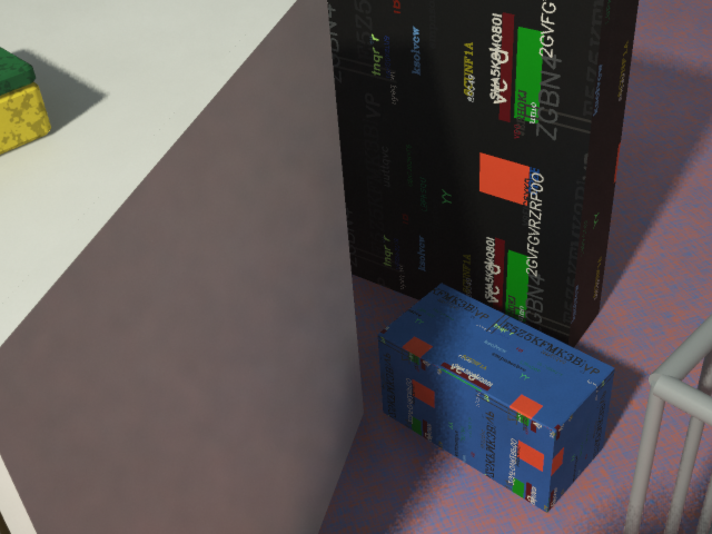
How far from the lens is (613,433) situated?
0.590 m

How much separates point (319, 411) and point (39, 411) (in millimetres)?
275

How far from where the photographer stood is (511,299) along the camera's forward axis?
2.127 ft

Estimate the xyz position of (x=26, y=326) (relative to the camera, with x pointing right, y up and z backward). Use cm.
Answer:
(-8.7, -1.6, -24.3)

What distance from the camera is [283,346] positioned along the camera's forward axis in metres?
0.443

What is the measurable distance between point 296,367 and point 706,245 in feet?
1.391

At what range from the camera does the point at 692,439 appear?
40.2 centimetres

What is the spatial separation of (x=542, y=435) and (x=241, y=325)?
0.207 m

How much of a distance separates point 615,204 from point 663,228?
5.1 cm

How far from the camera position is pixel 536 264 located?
61.6cm

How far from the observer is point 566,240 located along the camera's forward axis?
589 millimetres

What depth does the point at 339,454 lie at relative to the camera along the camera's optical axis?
22.52 inches

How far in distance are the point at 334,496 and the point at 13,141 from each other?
13.02 inches

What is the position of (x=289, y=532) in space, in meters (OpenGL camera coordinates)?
(-0.035, -0.142, -0.490)

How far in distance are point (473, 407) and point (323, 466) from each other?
9.6 centimetres

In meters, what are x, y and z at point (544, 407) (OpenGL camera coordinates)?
(0.107, -0.080, -0.514)

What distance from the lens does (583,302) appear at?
63.7 cm

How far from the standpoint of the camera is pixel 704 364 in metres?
0.376
